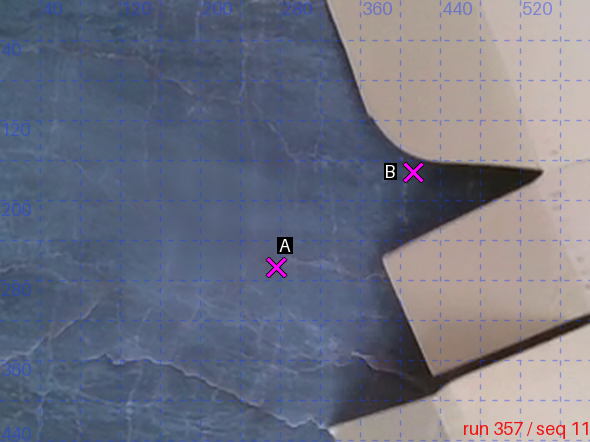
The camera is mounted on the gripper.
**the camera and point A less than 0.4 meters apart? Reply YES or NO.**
YES

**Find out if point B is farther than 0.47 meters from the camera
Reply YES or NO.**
NO

